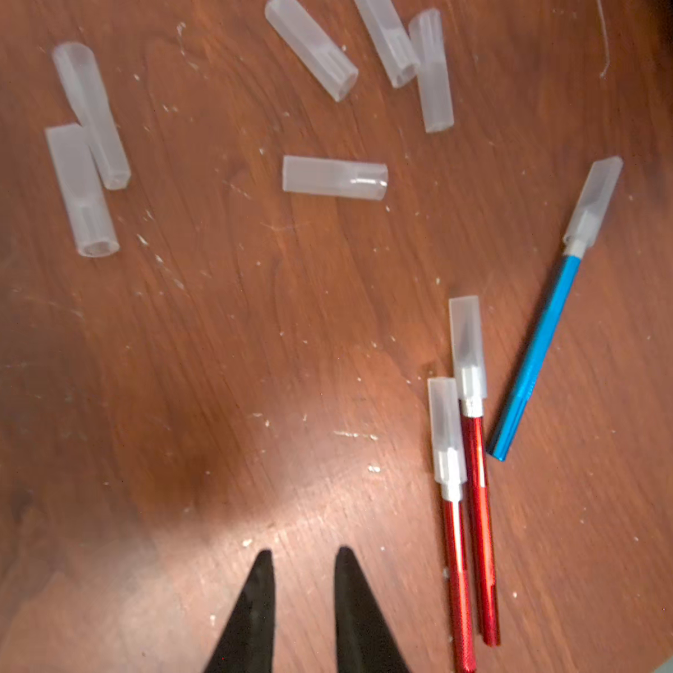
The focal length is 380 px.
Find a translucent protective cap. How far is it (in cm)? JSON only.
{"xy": [75, 59], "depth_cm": 13.4}
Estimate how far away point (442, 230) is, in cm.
17.1
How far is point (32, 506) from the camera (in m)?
0.13
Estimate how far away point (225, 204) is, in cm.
14.9
